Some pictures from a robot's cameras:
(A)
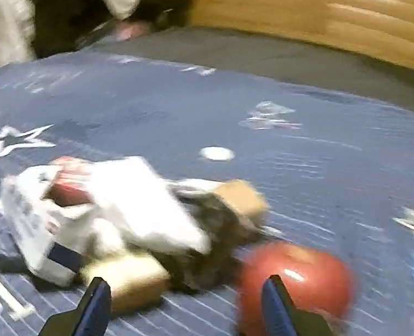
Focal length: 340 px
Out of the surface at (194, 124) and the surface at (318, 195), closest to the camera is the surface at (318, 195).
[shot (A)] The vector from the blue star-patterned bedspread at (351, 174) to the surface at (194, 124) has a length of 26.6 cm.
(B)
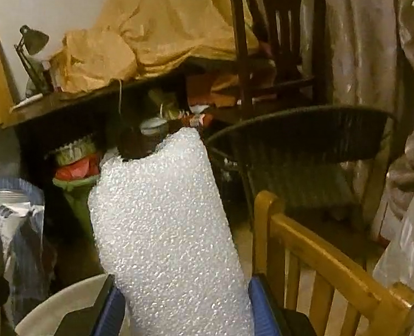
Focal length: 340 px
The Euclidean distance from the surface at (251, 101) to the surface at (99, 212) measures 103.4 cm.
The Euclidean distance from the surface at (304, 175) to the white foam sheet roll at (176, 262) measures 92.5 cm.
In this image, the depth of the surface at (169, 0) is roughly 132.5 cm.
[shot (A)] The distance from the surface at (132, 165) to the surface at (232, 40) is 132.8 cm.
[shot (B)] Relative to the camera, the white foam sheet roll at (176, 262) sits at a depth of 11.7 cm.
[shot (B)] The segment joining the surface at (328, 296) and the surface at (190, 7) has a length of 125.3 cm.
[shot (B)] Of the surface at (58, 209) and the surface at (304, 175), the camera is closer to the surface at (304, 175).
